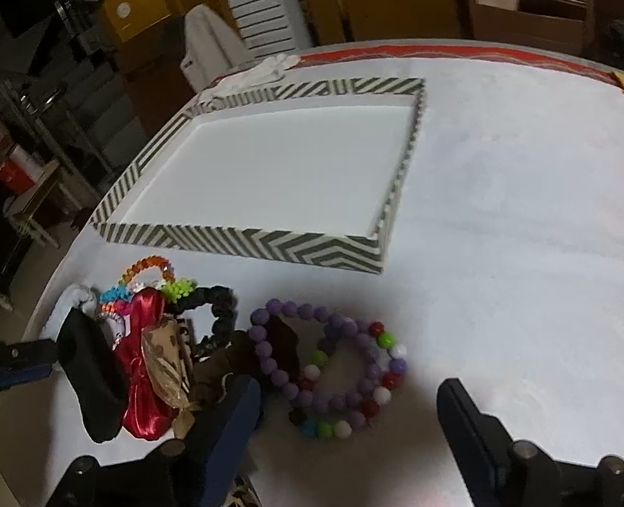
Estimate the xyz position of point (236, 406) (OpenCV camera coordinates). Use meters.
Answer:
(-0.023, 0.044, 0.088)

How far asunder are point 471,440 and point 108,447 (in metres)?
0.250

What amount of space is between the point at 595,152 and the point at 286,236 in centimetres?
30.6

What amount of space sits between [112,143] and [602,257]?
2687mm

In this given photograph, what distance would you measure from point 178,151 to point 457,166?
350mm

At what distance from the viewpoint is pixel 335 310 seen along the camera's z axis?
0.203 m

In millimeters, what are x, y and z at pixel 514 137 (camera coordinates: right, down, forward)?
(189, -119, 262)

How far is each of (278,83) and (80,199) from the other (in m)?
2.460

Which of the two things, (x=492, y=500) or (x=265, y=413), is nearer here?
(x=492, y=500)

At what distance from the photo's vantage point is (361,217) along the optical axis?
24.2cm

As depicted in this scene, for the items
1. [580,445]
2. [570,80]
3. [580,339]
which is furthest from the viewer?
[570,80]

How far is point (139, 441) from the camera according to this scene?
183 mm

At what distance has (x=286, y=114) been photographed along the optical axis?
38.3 cm

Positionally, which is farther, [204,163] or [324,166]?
[204,163]

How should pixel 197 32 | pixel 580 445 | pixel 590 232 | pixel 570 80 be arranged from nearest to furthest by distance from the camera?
1. pixel 580 445
2. pixel 590 232
3. pixel 570 80
4. pixel 197 32

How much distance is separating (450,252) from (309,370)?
118 mm

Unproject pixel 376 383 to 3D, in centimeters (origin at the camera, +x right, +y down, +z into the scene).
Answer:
(3.4, 6.9, 16.4)

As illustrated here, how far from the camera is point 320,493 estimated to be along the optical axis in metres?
0.138

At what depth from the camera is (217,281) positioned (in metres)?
0.247

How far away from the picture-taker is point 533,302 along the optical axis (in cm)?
16.7

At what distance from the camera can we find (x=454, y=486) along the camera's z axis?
12.1 cm

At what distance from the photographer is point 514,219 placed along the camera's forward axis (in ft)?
0.678

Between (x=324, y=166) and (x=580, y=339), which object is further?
(x=324, y=166)
